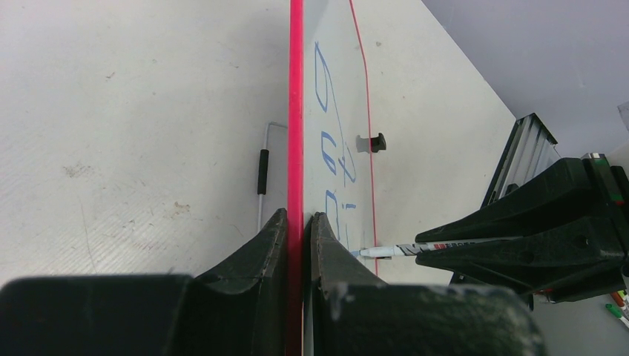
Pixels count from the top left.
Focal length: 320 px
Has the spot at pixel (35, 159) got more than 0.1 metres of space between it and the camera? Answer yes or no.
yes
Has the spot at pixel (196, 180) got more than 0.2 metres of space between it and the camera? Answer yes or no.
yes
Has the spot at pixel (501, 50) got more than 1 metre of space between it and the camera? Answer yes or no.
no
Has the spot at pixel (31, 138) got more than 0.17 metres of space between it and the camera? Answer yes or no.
yes
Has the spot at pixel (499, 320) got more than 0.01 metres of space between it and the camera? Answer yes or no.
yes
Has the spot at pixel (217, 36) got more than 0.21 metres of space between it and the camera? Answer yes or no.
yes
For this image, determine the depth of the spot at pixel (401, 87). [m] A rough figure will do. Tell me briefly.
Somewhere near 0.53 metres.
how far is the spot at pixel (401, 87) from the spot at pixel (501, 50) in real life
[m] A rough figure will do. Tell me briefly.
Best guess: 0.29 metres.
